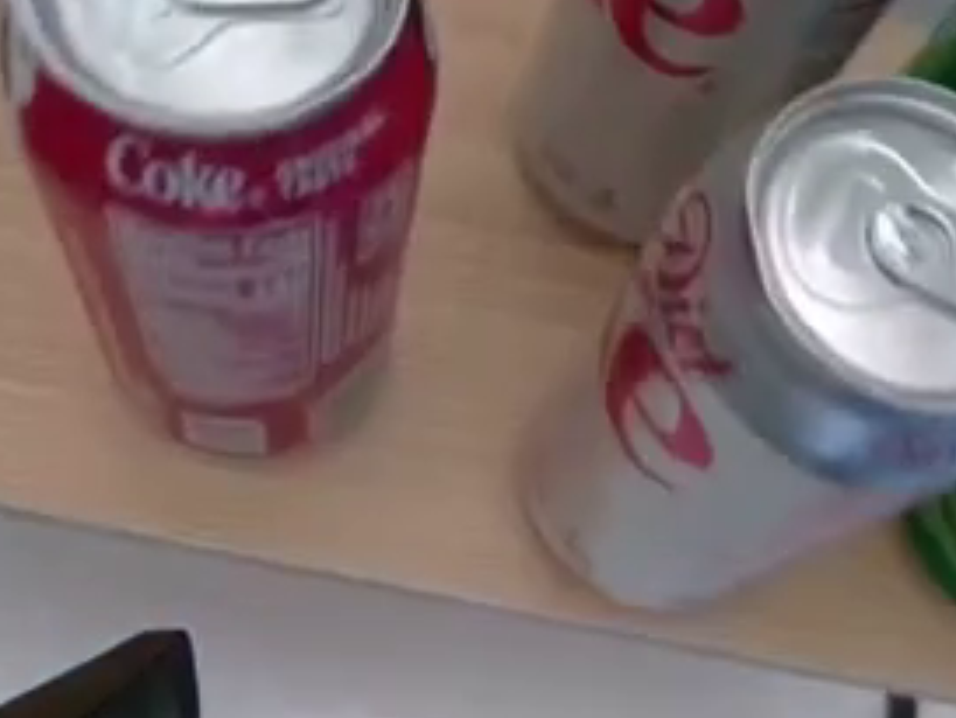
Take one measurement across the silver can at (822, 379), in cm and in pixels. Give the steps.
Actual size ≈ 5.9 cm
Opposite edges: (664, 221), (936, 493)
Apparent size = sqrt((936 - 664)^2 + (493 - 221)^2) = 385 px
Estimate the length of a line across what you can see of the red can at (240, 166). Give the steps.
Actual size ≈ 5.5 cm
Opposite edges: (29, 166), (418, 166)
Apparent size = 418 - 29 = 389 px
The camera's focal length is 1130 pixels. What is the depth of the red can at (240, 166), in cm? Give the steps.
Distance = focal length * actual size / apparent size = 1130 * 5.5 / 389 = 16.0 cm
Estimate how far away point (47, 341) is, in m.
0.26
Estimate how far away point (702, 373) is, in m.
0.17
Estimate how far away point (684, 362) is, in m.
0.17
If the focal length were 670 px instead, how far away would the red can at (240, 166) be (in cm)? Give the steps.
Distance = focal length * actual size / apparent size = 670 * 5.5 / 389 = 9.5 cm
